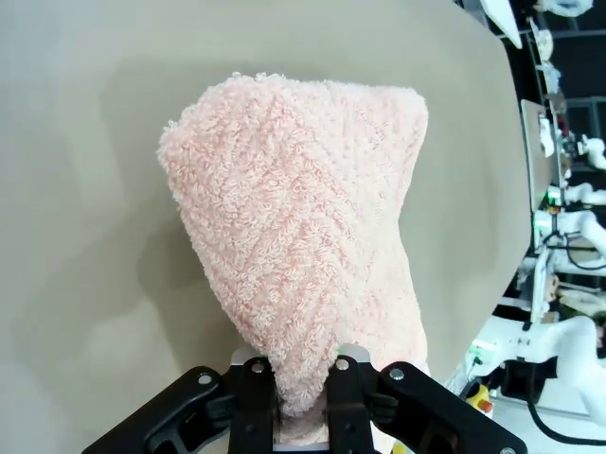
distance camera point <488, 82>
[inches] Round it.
Depth: 23 in.

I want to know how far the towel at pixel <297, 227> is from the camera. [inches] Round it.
Maybe 4 in.

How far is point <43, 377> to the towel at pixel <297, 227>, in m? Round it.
Looks like 0.15 m.

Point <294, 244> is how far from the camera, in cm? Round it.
Estimated at 10 cm.

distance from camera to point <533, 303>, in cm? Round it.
Estimated at 169 cm.

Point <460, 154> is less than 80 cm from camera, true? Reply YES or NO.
YES.

